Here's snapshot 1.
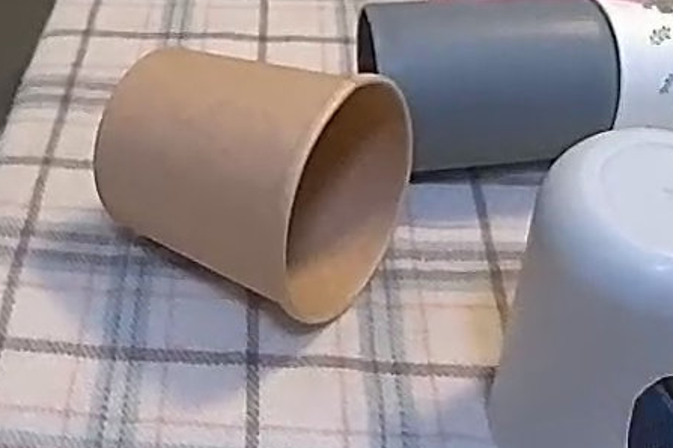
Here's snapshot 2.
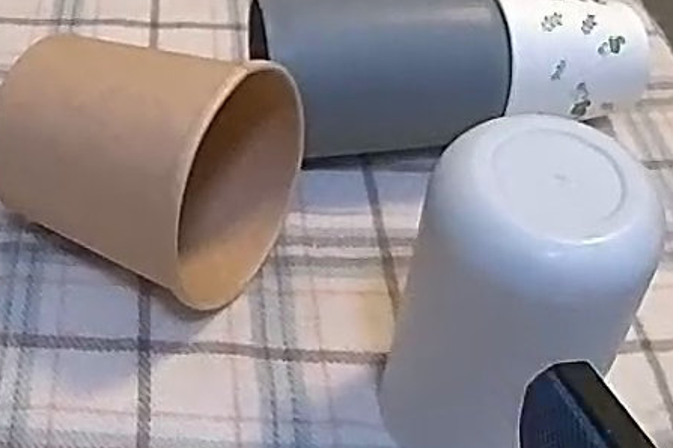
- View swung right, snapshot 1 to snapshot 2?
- yes
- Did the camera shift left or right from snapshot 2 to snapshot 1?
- left
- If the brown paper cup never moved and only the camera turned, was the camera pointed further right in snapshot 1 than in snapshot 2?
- no
